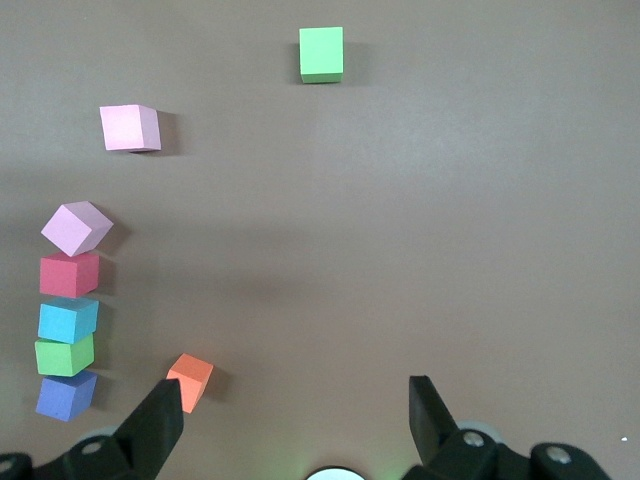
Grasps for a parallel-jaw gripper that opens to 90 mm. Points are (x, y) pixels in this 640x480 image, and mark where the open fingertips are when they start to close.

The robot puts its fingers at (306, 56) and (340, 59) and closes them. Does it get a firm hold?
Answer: No

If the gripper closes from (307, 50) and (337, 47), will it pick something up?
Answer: No

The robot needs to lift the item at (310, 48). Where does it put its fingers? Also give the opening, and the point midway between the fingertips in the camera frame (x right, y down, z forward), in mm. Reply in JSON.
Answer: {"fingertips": [[296, 58], [350, 57]], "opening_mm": 78, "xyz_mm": [1, -268, 562]}

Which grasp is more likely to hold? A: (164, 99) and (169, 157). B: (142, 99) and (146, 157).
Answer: B

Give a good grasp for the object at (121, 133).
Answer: [[119, 153], [146, 103]]

